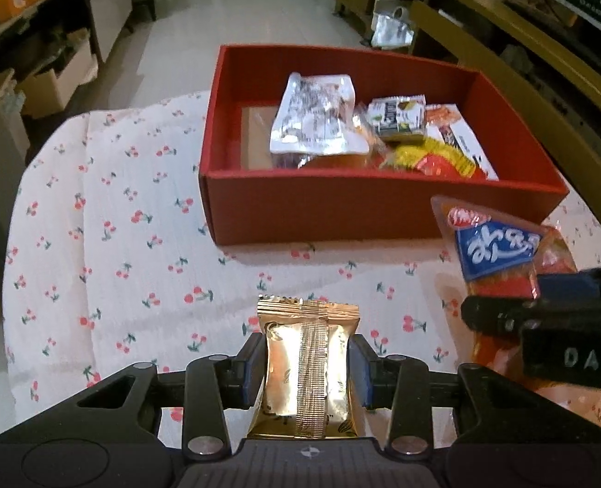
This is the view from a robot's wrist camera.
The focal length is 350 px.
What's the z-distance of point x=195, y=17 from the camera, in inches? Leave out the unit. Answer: 49.6
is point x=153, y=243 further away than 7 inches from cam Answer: Yes.
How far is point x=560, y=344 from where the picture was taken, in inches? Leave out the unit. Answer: 3.3
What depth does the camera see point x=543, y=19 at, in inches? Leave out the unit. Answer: 19.2
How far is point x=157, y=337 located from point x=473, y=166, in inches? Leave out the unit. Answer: 11.4
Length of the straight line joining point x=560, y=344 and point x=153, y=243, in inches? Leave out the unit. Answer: 9.7
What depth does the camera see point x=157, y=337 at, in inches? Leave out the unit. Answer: 7.8
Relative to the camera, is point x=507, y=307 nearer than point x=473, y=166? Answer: Yes.
